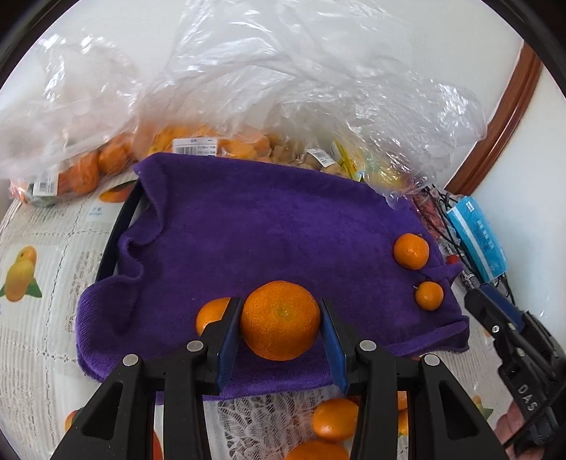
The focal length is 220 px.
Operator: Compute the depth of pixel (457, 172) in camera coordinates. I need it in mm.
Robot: 482
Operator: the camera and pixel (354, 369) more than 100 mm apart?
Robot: nope
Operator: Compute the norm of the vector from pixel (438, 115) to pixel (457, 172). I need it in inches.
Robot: 21.3
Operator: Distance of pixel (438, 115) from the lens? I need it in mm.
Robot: 119
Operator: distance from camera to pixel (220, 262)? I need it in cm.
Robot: 17.8
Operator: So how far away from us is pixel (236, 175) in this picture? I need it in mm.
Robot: 235
